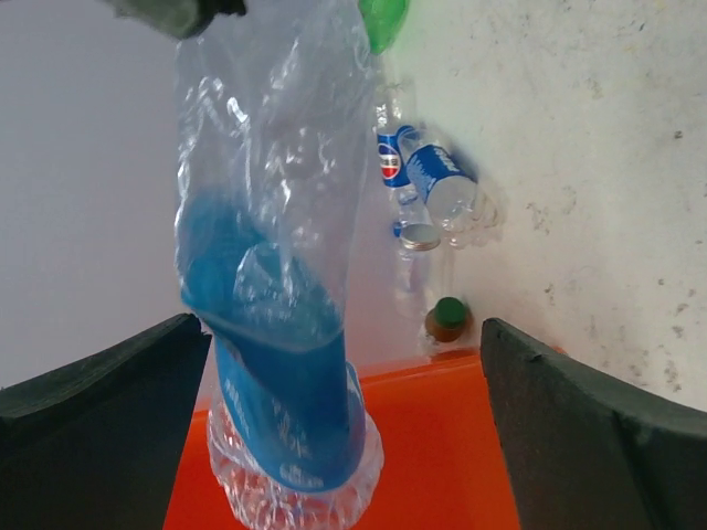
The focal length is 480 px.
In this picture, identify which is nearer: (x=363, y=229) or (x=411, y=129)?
(x=411, y=129)

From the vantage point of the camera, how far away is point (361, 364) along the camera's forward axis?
2.531ft

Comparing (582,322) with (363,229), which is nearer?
(582,322)

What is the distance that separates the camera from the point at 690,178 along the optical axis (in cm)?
27.6

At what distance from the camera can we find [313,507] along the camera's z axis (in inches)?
5.67

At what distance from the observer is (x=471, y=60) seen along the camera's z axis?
19.66 inches

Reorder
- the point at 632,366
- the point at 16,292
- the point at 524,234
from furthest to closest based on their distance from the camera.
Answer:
the point at 16,292 → the point at 524,234 → the point at 632,366

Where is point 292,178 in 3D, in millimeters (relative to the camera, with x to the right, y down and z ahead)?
(-13, -18, 99)

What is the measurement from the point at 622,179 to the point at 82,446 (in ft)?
1.150

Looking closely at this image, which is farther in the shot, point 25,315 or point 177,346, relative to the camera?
point 25,315

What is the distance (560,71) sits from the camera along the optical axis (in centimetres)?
36.8

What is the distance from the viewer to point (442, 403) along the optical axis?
1.274 feet

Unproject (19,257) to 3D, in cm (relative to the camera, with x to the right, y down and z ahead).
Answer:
(-48.1, -1.0, 68.4)

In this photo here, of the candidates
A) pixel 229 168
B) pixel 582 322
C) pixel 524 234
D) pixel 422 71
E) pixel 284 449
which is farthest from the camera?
pixel 422 71

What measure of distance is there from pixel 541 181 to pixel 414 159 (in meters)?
0.185

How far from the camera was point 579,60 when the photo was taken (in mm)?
347

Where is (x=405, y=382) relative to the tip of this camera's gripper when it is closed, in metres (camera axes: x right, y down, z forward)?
(0.048, 0.080, 0.250)

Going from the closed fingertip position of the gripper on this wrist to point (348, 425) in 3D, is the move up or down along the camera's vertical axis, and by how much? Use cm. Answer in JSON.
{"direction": "down", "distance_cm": 2.3}

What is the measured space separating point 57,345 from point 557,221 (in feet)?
2.254

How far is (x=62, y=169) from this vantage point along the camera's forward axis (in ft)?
2.270

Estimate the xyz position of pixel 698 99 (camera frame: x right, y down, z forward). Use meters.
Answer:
(0.193, -0.092, 0.264)

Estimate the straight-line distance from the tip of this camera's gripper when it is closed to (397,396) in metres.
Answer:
0.254

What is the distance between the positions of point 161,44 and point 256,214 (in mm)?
739

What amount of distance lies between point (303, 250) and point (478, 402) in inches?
13.21

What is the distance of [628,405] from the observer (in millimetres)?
78

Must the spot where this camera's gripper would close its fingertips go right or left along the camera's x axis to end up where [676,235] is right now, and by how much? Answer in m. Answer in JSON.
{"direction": "right", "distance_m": 0.205}

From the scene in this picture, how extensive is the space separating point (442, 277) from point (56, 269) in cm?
55.7
